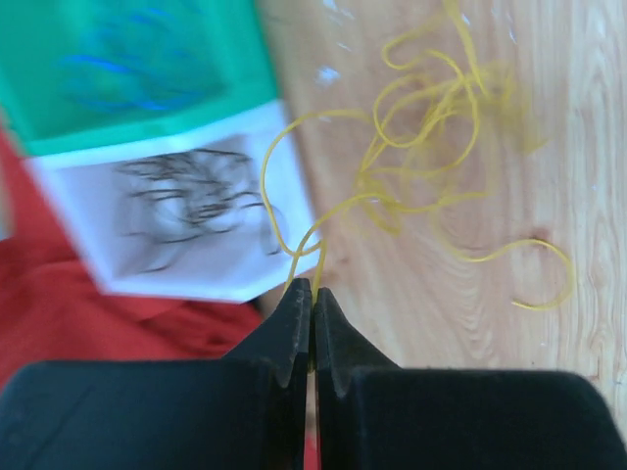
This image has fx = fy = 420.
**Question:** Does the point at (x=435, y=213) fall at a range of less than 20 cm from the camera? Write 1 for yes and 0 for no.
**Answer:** 0

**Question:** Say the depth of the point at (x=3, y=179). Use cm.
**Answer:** Roughly 43.7 cm.

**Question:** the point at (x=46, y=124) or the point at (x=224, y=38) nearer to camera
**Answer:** The point at (x=224, y=38).

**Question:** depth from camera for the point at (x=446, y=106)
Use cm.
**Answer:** Roughly 25.4 cm.

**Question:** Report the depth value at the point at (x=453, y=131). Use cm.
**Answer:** Roughly 26.1 cm.

